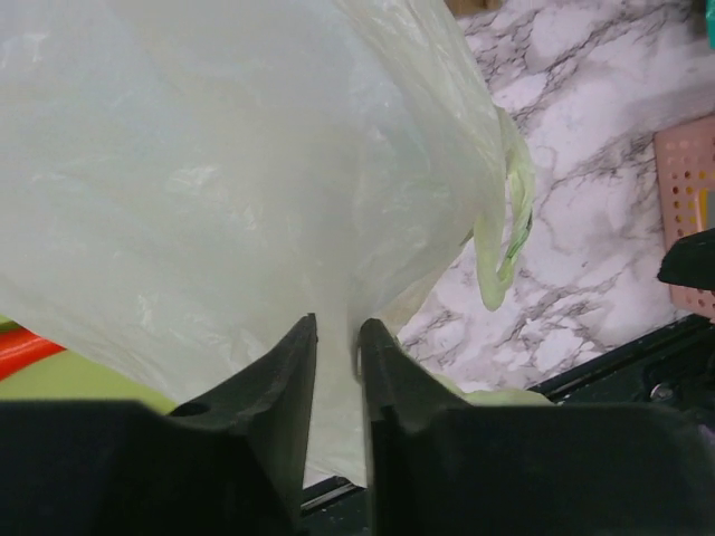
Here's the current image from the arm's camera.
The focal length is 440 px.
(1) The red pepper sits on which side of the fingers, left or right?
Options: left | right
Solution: left
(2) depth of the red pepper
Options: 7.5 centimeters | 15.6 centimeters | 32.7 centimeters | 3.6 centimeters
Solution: 32.7 centimeters
